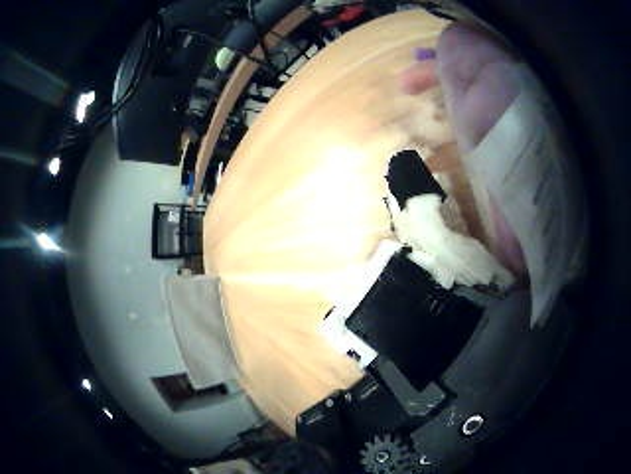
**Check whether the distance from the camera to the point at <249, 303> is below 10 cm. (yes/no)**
no

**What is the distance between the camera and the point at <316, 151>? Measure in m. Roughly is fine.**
It's about 0.11 m away.

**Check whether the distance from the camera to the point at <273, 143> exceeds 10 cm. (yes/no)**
yes

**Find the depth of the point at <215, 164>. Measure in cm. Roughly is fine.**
Approximately 211 cm.

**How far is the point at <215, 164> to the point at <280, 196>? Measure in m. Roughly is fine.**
Looks like 2.79 m.

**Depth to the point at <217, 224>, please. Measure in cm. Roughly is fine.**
The point at <217, 224> sits about 37 cm away.

